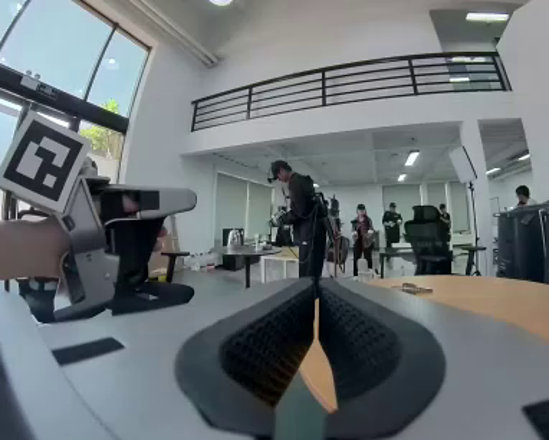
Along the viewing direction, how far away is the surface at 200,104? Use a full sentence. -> The z-distance from the camera to the surface at 200,104 is 481.4 centimeters.
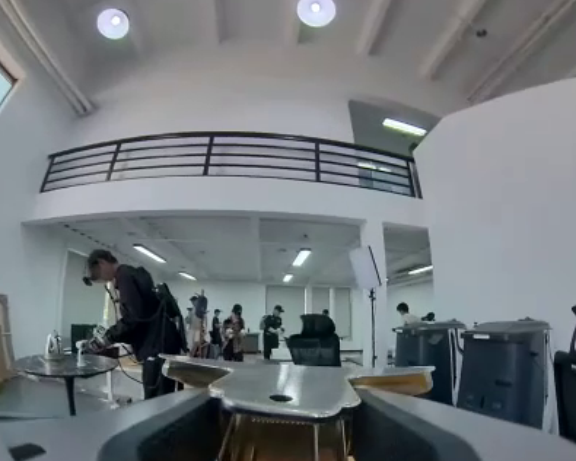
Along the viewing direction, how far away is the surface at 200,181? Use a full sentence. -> The z-distance from the camera to the surface at 200,181 is 289.0 centimeters.
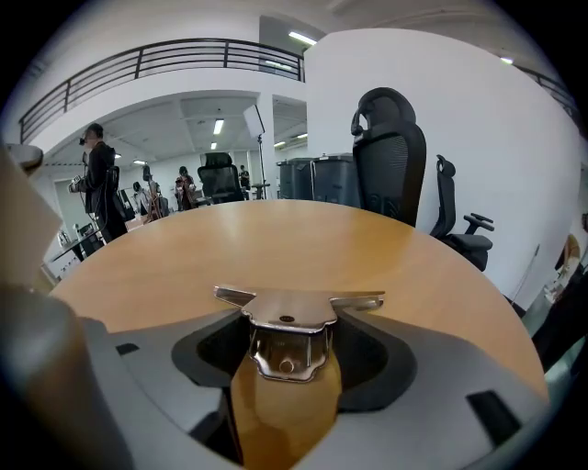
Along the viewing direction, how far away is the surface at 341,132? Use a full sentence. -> The z-distance from the camera to the surface at 341,132 is 203.3 centimeters.
